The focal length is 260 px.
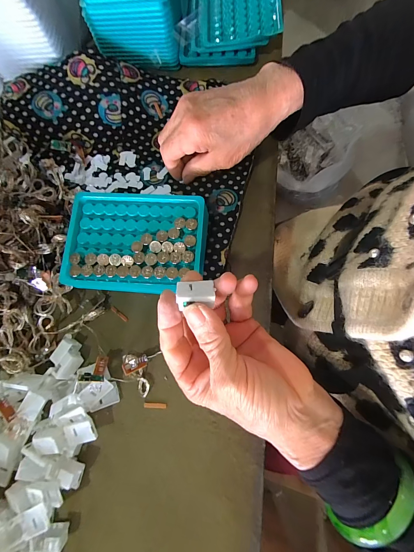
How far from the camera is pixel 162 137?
0.878 ft

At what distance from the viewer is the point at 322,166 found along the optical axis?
907 millimetres

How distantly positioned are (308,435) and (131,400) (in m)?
0.166

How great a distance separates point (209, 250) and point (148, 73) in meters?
0.230

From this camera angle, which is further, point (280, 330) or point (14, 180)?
point (280, 330)

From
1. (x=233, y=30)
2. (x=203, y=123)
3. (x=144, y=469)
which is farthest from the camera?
(x=233, y=30)

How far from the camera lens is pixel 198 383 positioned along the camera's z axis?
191 mm

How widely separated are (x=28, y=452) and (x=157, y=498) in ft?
0.400

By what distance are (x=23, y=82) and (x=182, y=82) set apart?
0.181 metres

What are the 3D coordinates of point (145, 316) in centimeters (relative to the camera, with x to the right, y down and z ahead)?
(-6.5, 4.3, 28.0)

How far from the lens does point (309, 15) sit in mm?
1239

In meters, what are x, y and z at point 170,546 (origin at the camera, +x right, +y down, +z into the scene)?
(-0.032, 0.236, 0.231)

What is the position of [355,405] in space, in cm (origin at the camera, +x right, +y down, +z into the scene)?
(14.3, 12.5, 25.6)

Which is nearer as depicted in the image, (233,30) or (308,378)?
(308,378)

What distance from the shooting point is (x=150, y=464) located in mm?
247

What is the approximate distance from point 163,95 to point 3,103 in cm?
18.0

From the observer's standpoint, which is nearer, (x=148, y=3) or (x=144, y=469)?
(x=144, y=469)

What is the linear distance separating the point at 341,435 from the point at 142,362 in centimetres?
17.1

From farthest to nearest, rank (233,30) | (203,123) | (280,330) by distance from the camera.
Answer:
1. (280,330)
2. (233,30)
3. (203,123)

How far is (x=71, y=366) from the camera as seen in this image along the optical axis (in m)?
0.258

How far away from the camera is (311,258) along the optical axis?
0.311 m

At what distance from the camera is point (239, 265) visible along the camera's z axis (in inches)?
11.05

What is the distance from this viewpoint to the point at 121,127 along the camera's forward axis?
1.020ft
